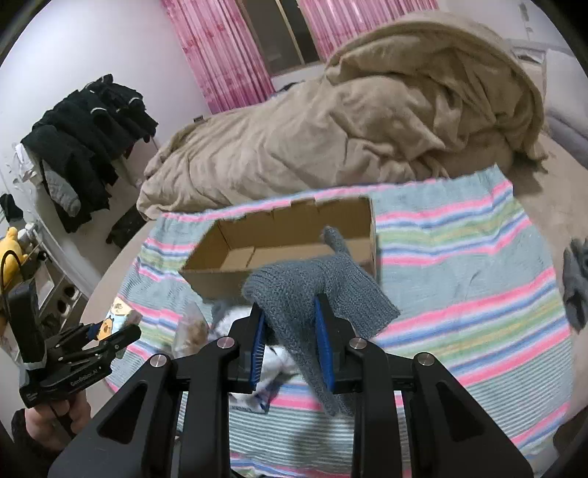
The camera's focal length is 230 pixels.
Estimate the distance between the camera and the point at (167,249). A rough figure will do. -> 48 cm
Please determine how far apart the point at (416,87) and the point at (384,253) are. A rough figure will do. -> 31 cm
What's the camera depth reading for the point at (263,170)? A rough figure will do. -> 47 cm
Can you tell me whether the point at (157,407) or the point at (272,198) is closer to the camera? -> the point at (157,407)
